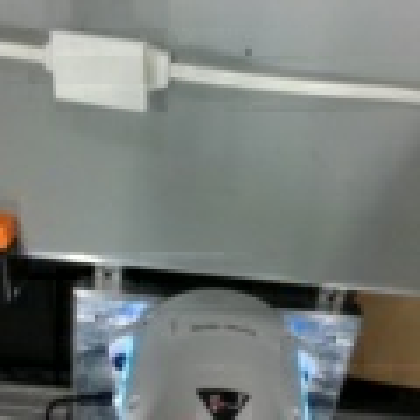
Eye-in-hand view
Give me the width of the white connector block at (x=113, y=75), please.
2.9 cm, roughly.
